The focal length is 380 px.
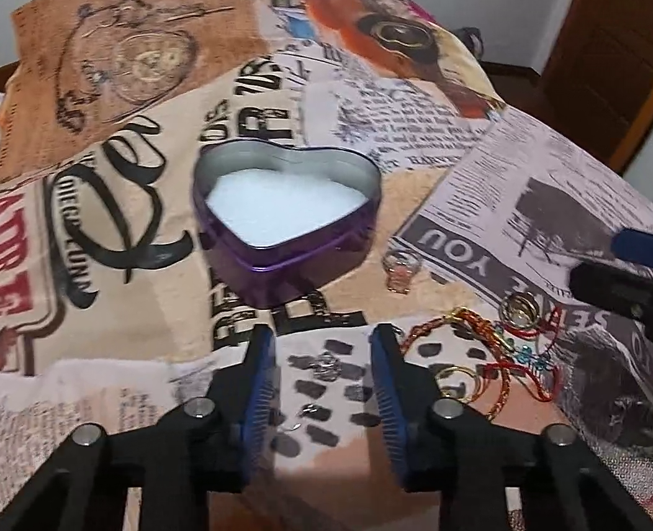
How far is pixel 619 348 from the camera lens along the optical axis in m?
0.142

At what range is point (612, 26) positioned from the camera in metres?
1.181

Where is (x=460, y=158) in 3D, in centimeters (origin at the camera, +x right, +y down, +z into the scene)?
(10.3, -8.0, 27.1)

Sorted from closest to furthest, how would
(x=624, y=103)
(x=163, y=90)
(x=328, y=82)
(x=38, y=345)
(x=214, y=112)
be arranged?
(x=38, y=345) < (x=214, y=112) < (x=328, y=82) < (x=163, y=90) < (x=624, y=103)

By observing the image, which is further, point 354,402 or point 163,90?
point 163,90

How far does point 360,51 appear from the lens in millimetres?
536

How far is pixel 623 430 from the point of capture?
0.376 feet

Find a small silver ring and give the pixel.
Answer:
[326,367]

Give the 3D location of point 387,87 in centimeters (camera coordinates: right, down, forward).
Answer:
(5.6, -16.0, 31.6)

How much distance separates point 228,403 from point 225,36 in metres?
0.480

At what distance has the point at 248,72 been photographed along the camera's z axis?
1.126ft

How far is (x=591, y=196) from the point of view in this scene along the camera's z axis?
0.834 feet

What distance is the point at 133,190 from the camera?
237mm

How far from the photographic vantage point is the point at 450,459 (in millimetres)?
67

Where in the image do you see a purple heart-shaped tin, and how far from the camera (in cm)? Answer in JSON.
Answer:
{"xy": [287, 212], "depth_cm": 18.7}

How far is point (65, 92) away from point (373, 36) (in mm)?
497

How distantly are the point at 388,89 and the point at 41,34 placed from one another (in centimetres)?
51.1

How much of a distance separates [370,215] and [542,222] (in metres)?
0.136

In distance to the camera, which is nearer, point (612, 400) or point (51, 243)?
point (612, 400)
